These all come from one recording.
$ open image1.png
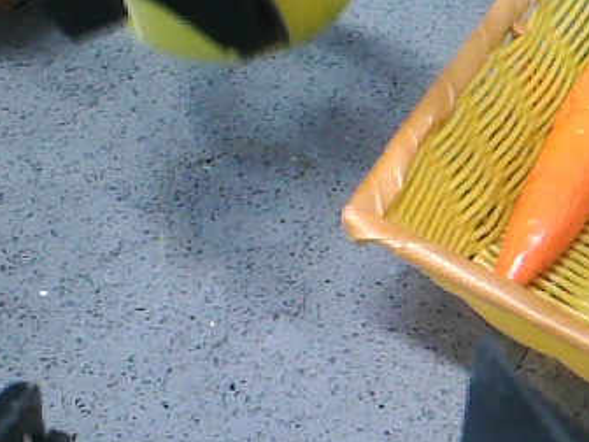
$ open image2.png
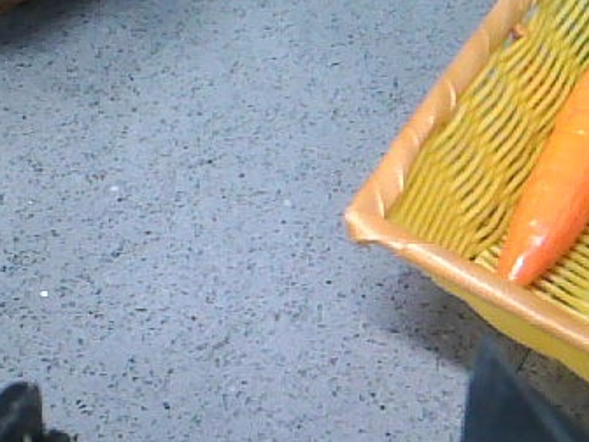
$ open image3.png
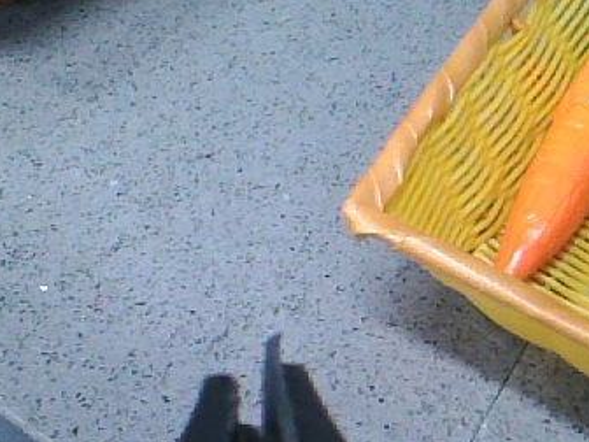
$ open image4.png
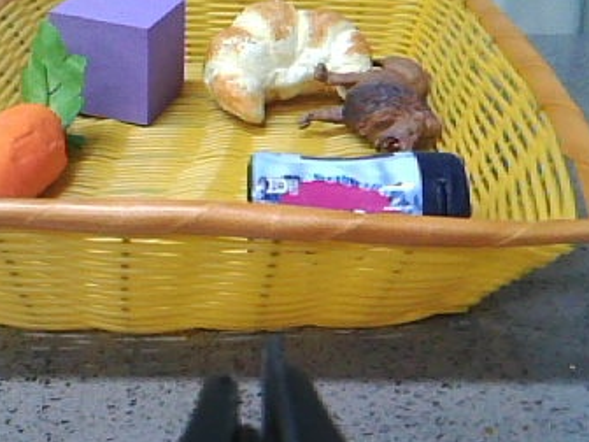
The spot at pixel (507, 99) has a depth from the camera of 38.5 cm.
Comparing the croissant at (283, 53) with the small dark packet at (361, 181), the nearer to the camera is the small dark packet.
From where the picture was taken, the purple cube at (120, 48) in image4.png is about 46.9 cm away.
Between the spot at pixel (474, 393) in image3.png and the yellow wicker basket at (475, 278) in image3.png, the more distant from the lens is the spot at pixel (474, 393) in image3.png.
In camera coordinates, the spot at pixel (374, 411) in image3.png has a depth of 32.6 cm.
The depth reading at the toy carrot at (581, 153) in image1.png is 36.0 cm.
